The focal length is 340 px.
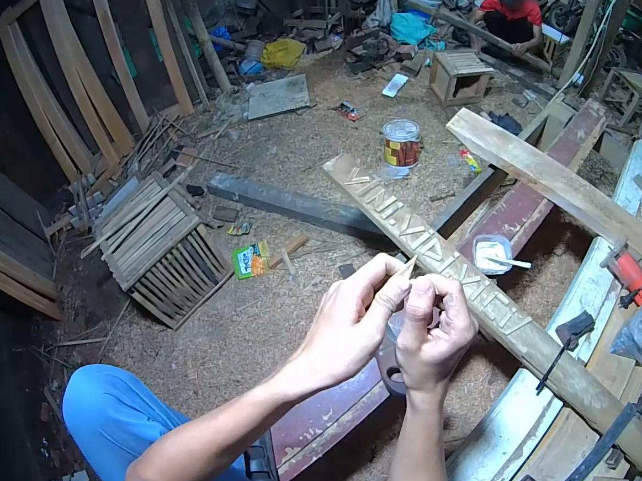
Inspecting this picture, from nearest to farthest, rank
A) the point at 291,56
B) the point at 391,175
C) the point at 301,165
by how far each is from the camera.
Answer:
the point at 391,175, the point at 301,165, the point at 291,56

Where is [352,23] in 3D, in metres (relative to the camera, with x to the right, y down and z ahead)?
(0.151, -1.427, 1.910)

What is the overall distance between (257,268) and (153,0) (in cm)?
179.2

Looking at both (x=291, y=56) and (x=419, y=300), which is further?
(x=291, y=56)

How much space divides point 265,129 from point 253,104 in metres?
0.258

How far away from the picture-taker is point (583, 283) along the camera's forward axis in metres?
0.667

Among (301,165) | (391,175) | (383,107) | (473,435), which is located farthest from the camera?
(383,107)

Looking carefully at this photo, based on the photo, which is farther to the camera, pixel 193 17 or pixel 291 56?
pixel 291 56

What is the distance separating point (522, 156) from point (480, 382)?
28.69 inches

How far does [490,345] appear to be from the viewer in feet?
3.335

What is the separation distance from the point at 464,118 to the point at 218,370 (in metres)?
1.298

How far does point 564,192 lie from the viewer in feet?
2.479

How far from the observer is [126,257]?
1156 millimetres

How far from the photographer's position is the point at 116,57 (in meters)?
1.847

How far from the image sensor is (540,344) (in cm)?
58.7

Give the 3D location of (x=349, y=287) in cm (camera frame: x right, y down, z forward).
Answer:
(2.3, 3.9, 27.8)

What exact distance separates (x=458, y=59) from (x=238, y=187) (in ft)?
4.774

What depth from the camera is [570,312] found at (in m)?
0.641

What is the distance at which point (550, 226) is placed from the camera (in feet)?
4.314

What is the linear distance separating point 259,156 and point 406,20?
169.4 centimetres

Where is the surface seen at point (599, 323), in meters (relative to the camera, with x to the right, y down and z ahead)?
(0.669, 0.220, 0.610)

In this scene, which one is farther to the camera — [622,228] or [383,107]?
[383,107]

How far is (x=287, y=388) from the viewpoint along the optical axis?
0.260 metres
